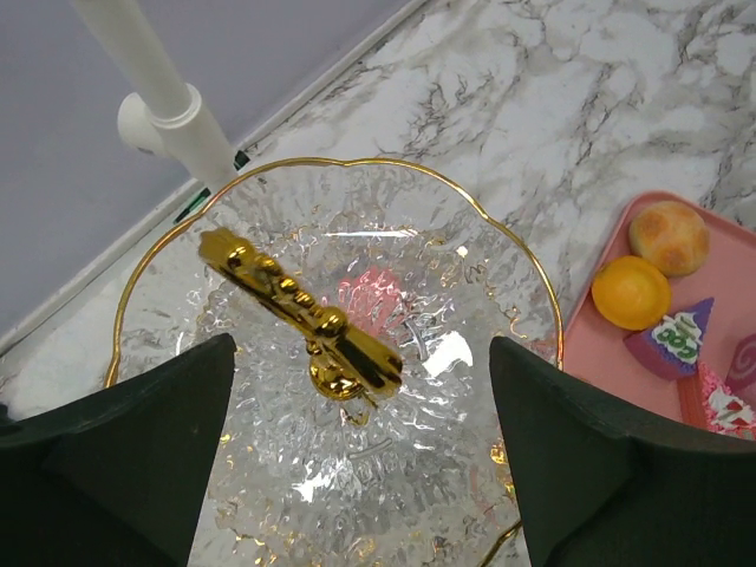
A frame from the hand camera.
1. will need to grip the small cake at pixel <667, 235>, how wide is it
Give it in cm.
approx. 6.5 centimeters
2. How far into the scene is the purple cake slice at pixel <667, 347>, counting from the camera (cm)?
approx. 36.0 centimeters
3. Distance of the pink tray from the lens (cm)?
approx. 39.4 centimeters
